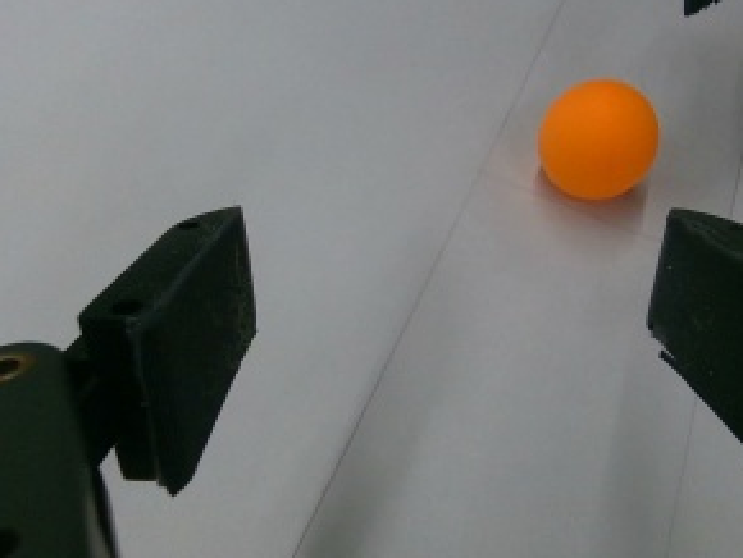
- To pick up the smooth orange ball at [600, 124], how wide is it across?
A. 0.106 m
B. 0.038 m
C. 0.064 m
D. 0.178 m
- B. 0.038 m
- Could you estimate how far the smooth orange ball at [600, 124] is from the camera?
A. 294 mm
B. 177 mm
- B. 177 mm
